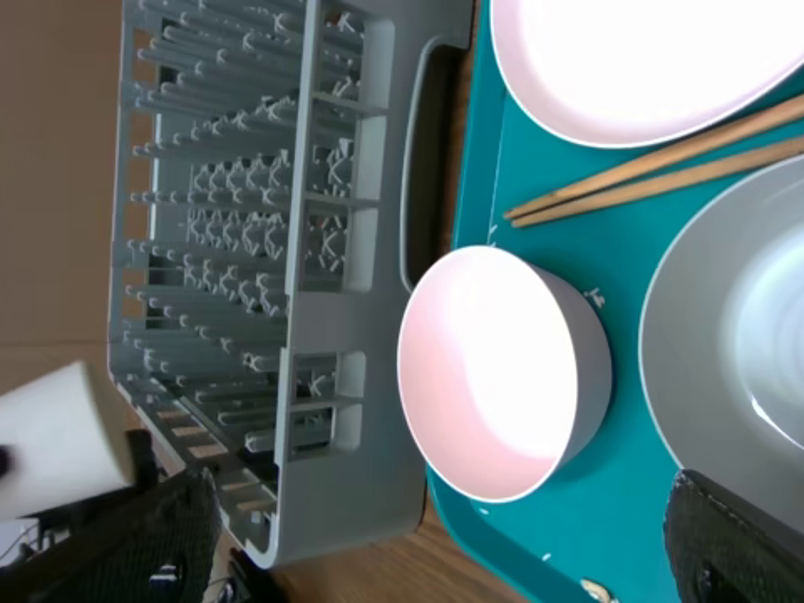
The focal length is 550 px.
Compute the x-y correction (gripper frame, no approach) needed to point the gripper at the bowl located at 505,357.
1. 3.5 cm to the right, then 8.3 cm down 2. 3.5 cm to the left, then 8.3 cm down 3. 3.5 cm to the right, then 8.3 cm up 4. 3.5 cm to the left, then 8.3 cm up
1
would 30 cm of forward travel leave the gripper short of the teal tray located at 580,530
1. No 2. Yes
1
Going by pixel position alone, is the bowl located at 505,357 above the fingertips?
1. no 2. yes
2
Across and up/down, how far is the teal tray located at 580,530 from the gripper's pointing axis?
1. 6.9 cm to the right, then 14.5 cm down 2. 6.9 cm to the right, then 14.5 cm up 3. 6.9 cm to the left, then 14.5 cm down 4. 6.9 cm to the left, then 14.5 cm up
1
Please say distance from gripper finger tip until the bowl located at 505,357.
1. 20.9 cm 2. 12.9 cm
1
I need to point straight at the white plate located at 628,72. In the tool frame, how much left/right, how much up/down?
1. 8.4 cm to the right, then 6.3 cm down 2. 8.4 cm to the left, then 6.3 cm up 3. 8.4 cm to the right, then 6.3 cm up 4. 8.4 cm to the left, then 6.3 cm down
3
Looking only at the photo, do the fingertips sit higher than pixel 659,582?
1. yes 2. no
1
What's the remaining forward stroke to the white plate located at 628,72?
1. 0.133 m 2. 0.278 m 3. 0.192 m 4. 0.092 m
3
